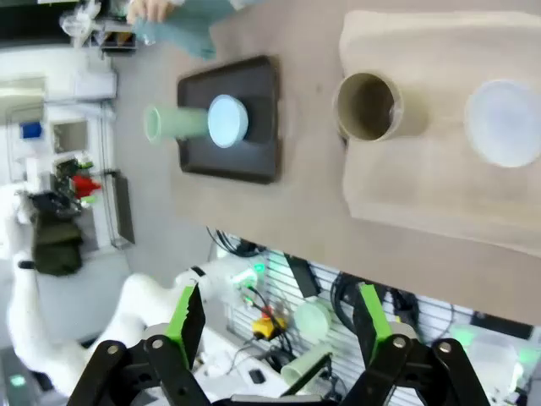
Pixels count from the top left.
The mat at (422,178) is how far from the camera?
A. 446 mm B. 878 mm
A

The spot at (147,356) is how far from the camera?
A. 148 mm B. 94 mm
B

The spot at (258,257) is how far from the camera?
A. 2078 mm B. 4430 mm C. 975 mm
C

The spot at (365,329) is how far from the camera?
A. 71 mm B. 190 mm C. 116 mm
C

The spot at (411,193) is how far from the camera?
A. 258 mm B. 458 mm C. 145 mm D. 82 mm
B

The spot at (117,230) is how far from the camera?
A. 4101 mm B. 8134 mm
A

